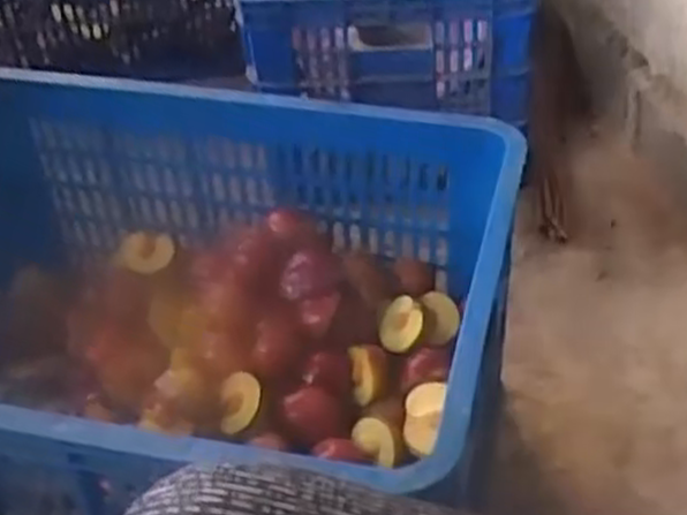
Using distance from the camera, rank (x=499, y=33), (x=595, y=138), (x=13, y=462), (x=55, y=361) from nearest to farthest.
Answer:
1. (x=13, y=462)
2. (x=55, y=361)
3. (x=499, y=33)
4. (x=595, y=138)

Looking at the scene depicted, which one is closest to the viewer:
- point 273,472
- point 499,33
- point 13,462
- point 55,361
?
point 273,472

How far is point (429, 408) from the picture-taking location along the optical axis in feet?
2.406

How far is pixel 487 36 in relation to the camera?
0.991 metres

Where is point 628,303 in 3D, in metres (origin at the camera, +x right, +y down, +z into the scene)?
(0.313, 0.051, 0.979)

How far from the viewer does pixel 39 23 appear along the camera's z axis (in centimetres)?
136.7

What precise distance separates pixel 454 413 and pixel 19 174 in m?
0.595

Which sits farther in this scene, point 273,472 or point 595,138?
point 595,138

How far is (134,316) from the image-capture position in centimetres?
84.6

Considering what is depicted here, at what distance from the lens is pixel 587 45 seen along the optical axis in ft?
4.163

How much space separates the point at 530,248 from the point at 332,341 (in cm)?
40.5

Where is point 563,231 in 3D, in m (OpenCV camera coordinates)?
(0.259, -0.031, 1.054)

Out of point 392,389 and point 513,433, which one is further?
point 513,433

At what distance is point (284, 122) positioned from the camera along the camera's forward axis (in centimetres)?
80.4

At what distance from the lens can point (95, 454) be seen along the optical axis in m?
0.538

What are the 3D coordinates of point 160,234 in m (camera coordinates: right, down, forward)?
(-0.185, -0.024, 0.934)

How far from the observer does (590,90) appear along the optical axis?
4.155 feet

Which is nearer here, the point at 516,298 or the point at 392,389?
the point at 392,389

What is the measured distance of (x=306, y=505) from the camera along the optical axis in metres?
0.346

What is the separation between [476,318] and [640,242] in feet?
1.808

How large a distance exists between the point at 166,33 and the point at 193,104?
0.644 metres

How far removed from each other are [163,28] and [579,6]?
2.080 feet

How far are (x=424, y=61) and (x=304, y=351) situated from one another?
432mm
